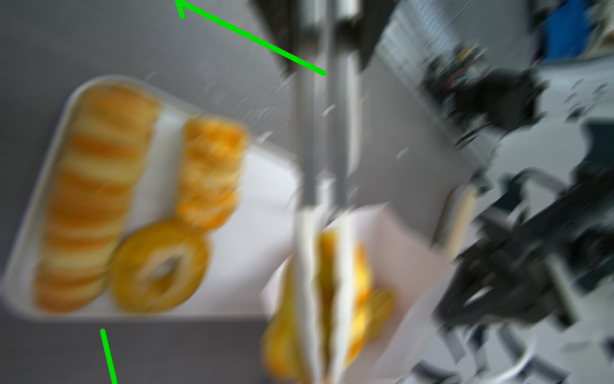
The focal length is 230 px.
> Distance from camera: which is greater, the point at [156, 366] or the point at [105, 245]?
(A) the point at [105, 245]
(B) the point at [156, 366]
B
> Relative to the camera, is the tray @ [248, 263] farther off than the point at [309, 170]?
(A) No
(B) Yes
B
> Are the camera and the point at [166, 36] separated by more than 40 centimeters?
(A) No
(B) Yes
A
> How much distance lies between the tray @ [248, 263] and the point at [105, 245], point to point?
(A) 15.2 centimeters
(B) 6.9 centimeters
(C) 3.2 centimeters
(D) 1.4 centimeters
A
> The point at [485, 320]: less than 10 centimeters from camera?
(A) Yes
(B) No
B
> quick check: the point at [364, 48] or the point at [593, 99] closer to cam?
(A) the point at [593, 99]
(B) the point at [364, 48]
B
